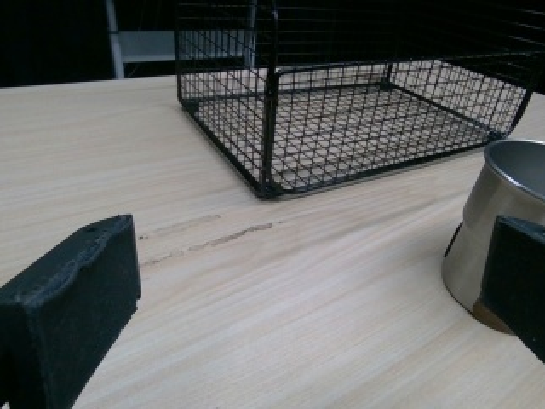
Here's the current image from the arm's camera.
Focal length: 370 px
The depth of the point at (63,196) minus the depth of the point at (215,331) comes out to 8 cm.
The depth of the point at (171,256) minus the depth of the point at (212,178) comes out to -8 cm.
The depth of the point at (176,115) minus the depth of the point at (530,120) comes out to -10 cm.
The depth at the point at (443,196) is 31 cm.
